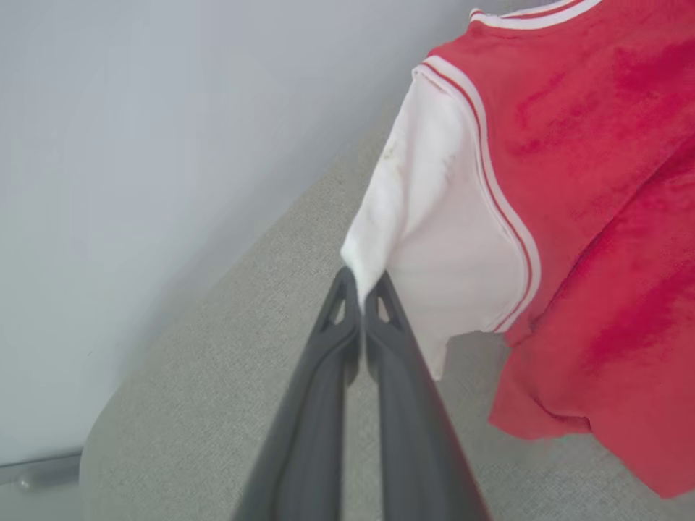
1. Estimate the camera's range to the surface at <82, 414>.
around 62.4 centimeters
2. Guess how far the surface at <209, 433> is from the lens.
around 33.4 centimeters
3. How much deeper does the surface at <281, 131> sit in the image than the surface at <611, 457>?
around 29.5 centimeters
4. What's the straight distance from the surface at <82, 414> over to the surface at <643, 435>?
around 76.9 centimeters
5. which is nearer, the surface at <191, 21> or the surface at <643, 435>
the surface at <643, 435>
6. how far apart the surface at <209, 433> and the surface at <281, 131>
around 38.0 centimeters
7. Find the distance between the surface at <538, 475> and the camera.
around 21.9 centimeters
